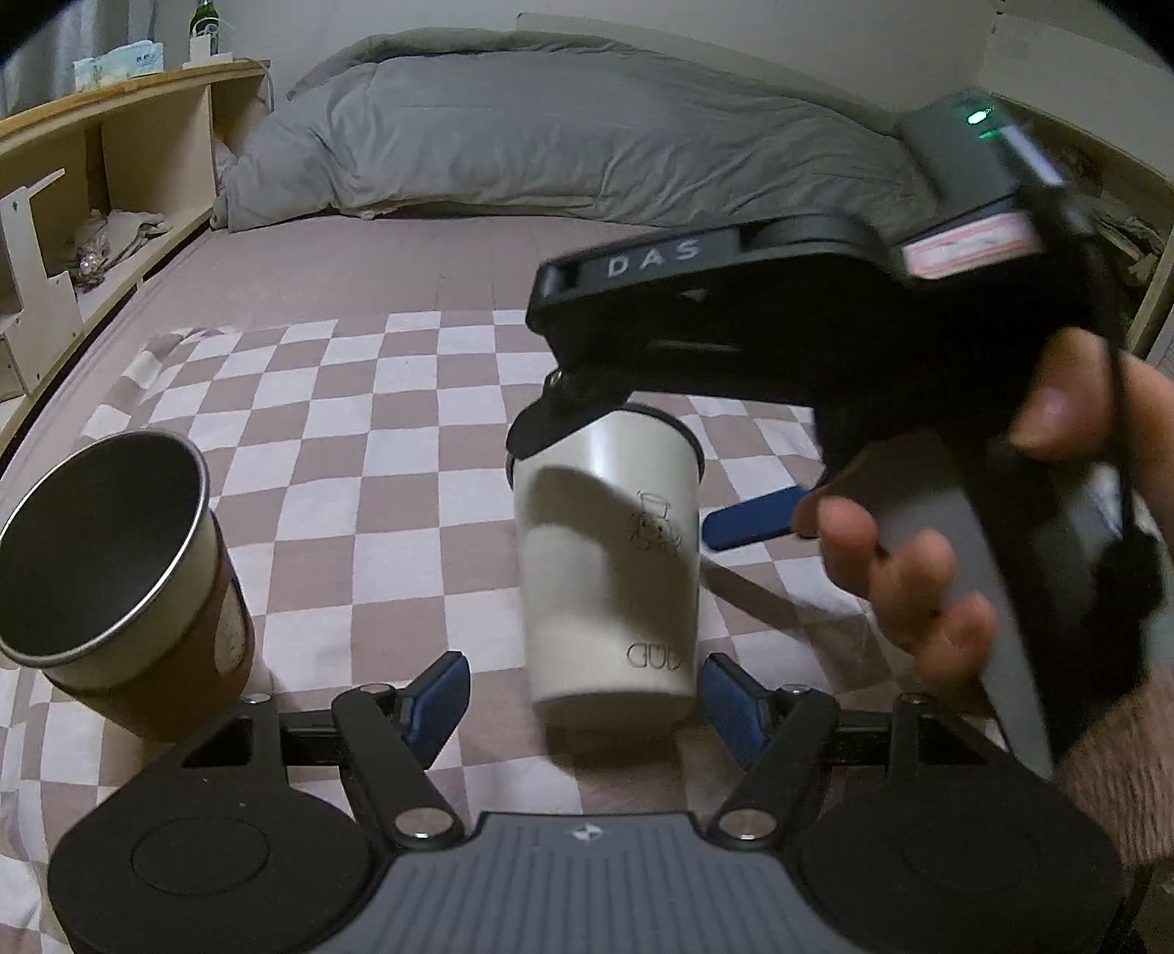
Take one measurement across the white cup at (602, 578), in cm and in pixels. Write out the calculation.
True span ≈ 5.9 cm
Opposite edges: (520, 584), (698, 572)
Span in pixels = √((698 − 520)² + (584 − 572)²) = 178 px
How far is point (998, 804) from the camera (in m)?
0.052
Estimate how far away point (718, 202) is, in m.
0.871
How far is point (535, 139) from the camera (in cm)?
74.5
